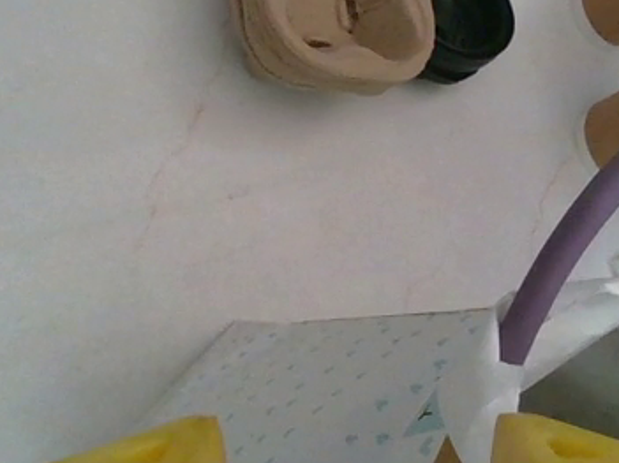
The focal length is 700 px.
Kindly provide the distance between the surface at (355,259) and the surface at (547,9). 29.1 centimeters
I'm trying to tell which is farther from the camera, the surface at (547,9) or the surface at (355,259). the surface at (547,9)
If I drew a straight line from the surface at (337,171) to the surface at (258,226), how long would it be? 6.5 centimeters
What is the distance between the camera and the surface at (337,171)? 41.8 centimeters
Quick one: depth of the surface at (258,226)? 38.5 centimeters
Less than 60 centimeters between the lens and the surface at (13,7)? yes
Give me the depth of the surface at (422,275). 43.5 centimeters
